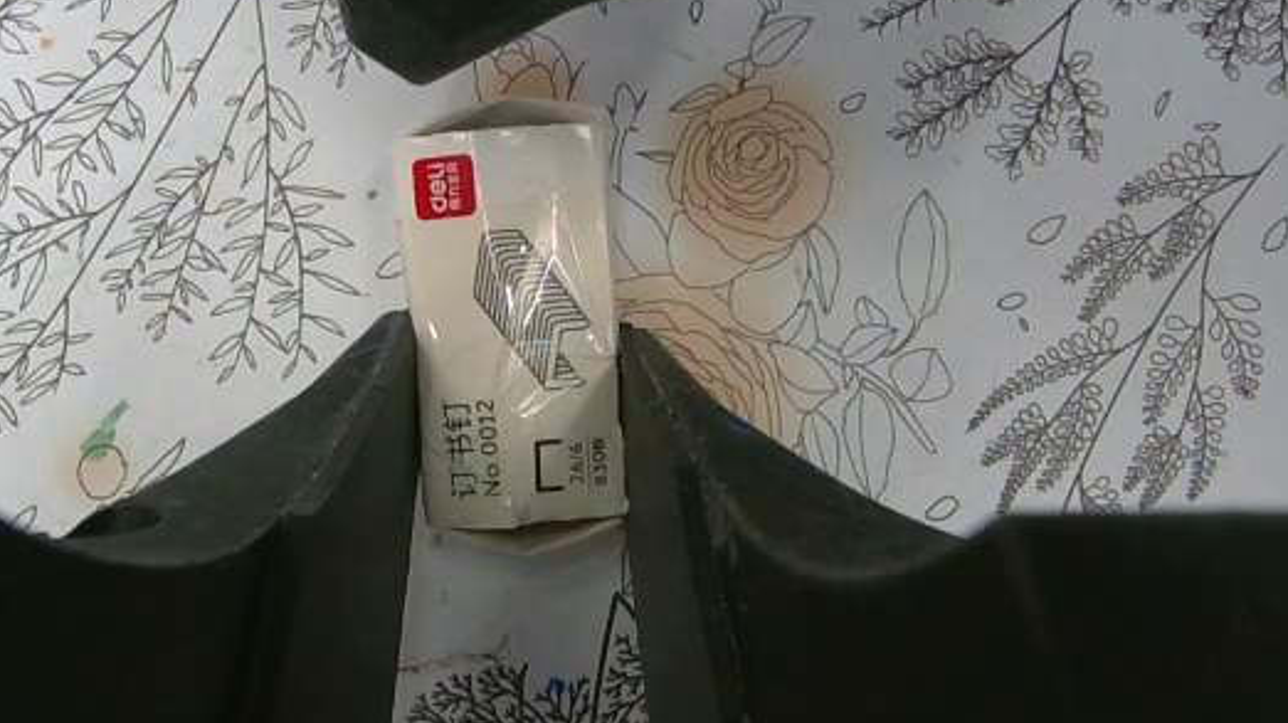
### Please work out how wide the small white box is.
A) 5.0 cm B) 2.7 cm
B)

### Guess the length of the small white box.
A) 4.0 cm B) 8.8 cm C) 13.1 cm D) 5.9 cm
D)

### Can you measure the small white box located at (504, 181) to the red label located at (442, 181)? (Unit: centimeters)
0.9 cm.

